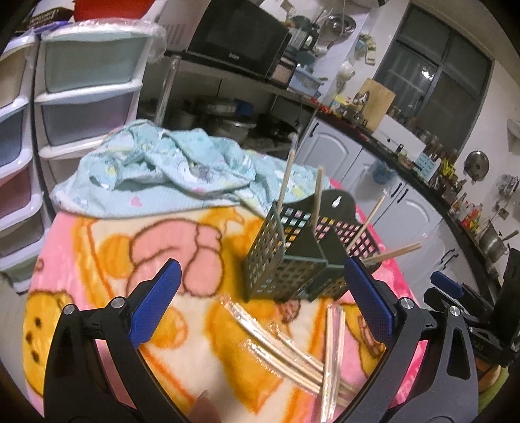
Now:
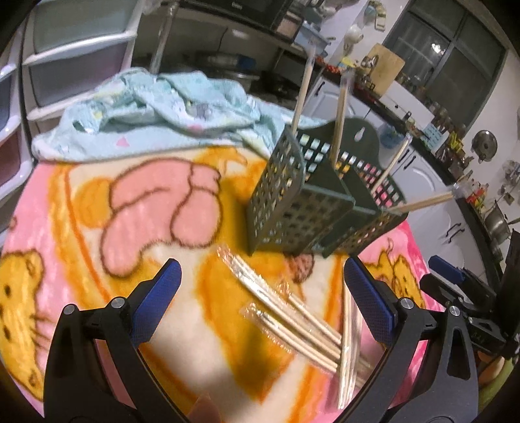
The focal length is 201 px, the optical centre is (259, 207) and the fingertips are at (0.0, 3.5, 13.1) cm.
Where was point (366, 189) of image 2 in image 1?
[344, 245]
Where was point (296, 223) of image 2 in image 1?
[282, 279]
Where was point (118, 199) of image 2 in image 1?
[138, 255]
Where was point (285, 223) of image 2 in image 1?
[273, 279]
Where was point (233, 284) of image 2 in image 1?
[233, 324]
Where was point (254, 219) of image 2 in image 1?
[249, 274]
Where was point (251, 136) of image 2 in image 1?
[247, 196]
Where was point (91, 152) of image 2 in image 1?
[109, 209]
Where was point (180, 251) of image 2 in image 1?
[191, 299]
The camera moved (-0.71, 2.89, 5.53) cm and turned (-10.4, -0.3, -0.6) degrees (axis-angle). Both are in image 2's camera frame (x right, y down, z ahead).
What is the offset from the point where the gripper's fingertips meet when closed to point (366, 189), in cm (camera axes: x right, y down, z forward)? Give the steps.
In image 1: (344, 245)
Lens distortion: too large to triangulate
Estimated depth ≈ 20.4 cm
Right of the camera ≈ 12.1 cm
Down from the camera ≈ -2.0 cm
Offset = (right, down, depth) - fingertips = (12.1, -2.0, 20.4) - (0.0, 3.5, 13.1) = (12.1, -5.5, 7.3) cm
Is that point where the fingertips would close? no
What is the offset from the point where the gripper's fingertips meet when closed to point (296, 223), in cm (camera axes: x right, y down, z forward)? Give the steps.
In image 1: (282, 279)
Lens distortion: too large to triangulate
Estimated depth ≈ 18.3 cm
Right of the camera = (x - centre x) · depth / focal length = (296 - 259) · 18.3 / 201 = 3.4 cm
Down from the camera = (y - centre y) · depth / focal length = (223 - 207) · 18.3 / 201 = 1.5 cm
Offset = (right, down, depth) - fingertips = (3.4, 1.5, 18.3) - (0.0, 3.5, 13.1) = (3.4, -2.0, 5.2) cm
Is that point where the fingertips would close? no
